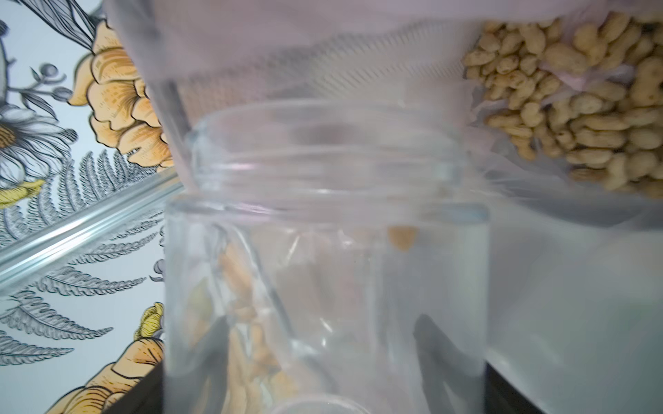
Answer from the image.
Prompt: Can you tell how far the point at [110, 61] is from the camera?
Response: It's roughly 24 centimetres from the lens.

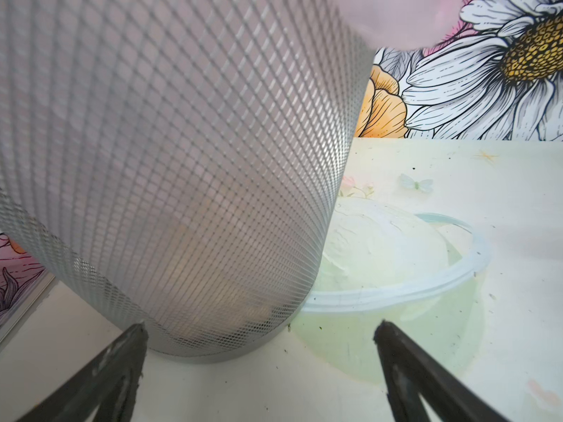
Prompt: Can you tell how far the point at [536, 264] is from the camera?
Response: It's roughly 25 centimetres from the lens.

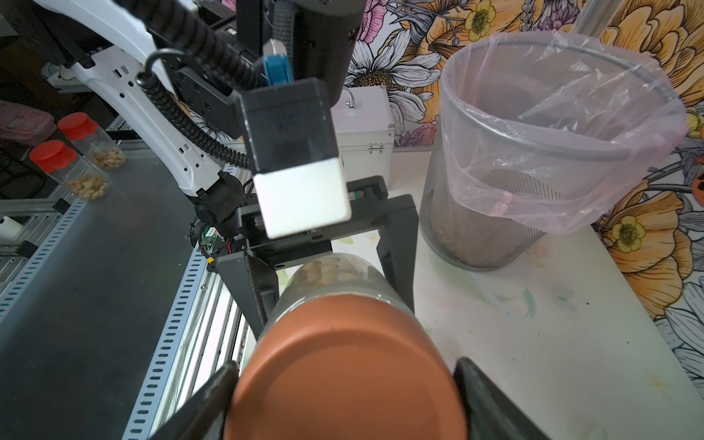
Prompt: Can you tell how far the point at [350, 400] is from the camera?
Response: It's roughly 7 centimetres from the lens.

